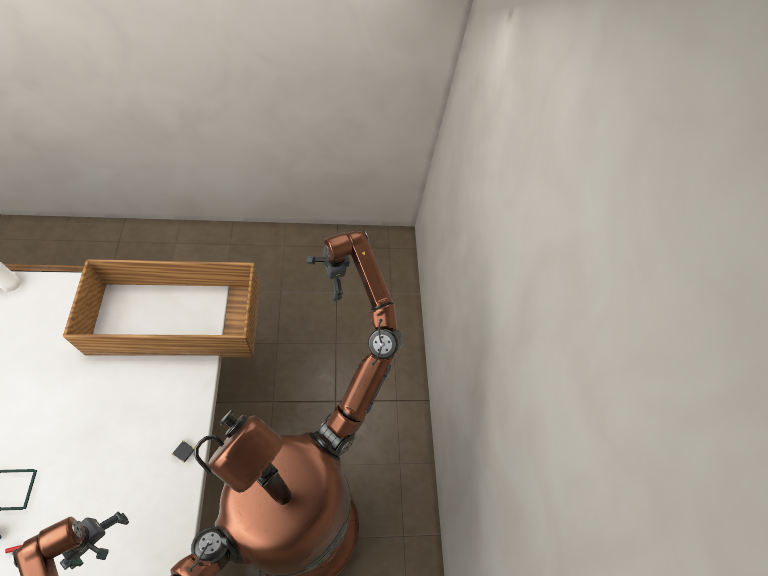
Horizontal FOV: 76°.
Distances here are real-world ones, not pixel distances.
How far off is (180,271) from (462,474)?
5.058 ft

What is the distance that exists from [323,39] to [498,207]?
1206 millimetres

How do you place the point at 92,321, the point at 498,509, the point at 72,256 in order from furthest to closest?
the point at 72,256, the point at 92,321, the point at 498,509

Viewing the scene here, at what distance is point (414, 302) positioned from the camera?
3.23m

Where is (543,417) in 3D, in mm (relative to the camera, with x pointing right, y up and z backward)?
(443, -359, -1355)

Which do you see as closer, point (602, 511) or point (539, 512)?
point (602, 511)

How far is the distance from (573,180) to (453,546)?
185.6 centimetres

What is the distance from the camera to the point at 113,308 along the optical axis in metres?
2.18

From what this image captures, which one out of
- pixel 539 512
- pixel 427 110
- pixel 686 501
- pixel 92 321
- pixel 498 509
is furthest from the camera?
pixel 427 110

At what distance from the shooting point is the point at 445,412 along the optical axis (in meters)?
2.51

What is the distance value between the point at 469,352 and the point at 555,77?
3.772 ft

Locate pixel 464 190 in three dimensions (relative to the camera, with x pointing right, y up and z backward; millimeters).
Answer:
(364, 441, -2209)

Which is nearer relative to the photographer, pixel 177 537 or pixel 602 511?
pixel 602 511

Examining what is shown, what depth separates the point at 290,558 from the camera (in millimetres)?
1410

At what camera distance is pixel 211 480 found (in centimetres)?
258.6

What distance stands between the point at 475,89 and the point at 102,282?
1846 mm

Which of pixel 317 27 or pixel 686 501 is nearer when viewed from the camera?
pixel 686 501

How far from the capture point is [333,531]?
4.967 ft

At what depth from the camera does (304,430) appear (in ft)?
9.05

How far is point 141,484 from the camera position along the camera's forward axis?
184.7cm

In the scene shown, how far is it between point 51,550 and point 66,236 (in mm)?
2572

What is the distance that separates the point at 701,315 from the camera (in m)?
0.78

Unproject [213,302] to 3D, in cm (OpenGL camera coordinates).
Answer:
(-78.3, -6.7, -224.3)
